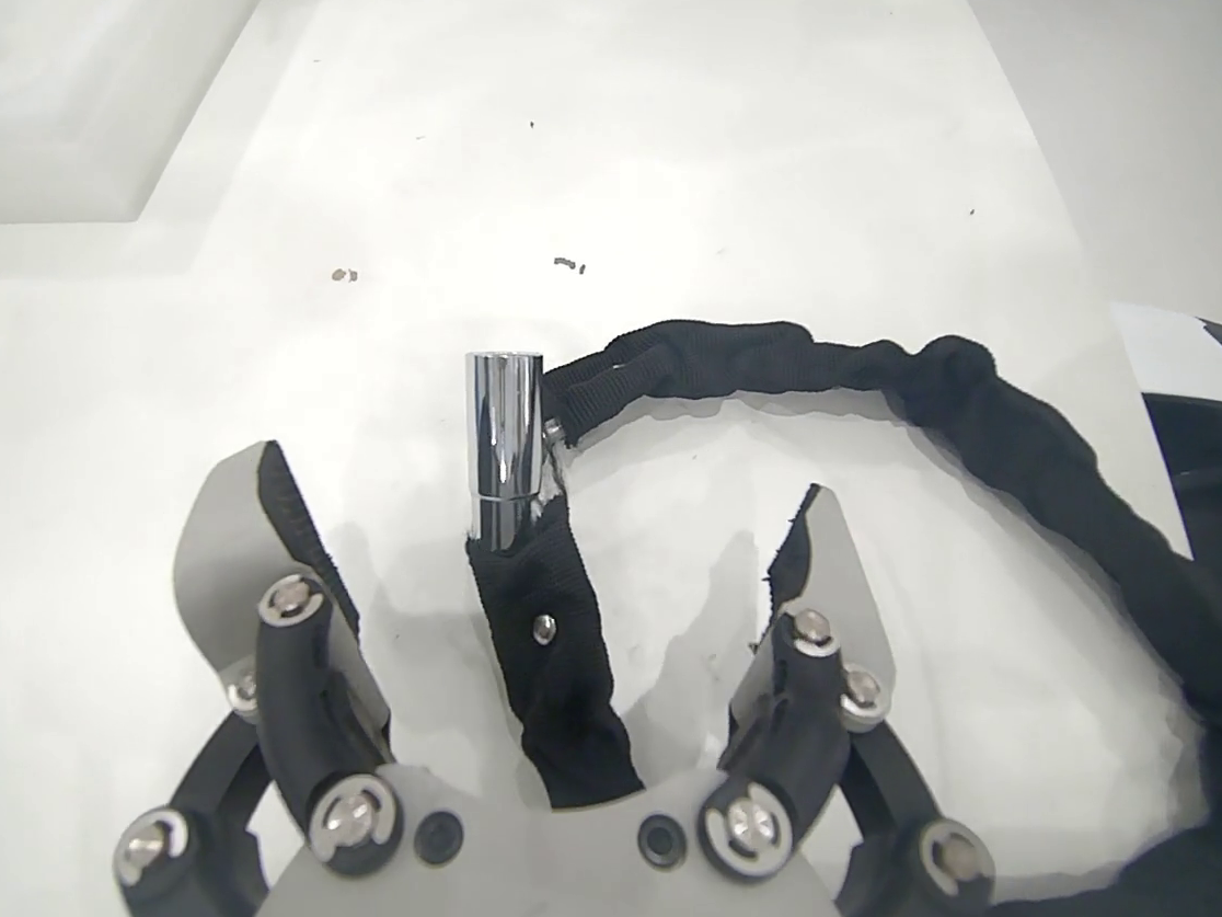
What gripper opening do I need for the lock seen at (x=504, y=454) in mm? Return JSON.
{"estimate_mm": 19}
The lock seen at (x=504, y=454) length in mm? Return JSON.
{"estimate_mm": 46}
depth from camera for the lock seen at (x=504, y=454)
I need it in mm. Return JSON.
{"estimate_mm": 122}
